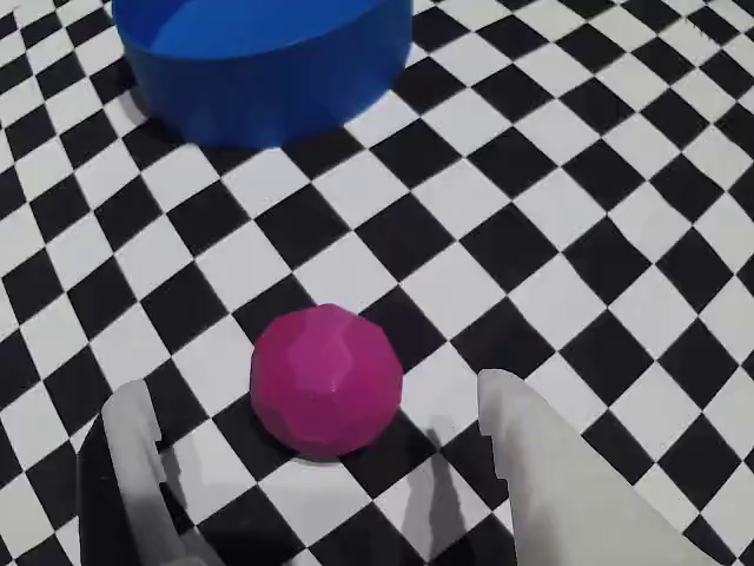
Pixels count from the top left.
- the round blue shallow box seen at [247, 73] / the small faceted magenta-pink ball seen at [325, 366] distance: 82 mm.
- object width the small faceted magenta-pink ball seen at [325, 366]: 33 mm.
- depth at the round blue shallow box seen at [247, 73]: 157 mm.
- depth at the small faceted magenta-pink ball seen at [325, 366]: 126 mm.
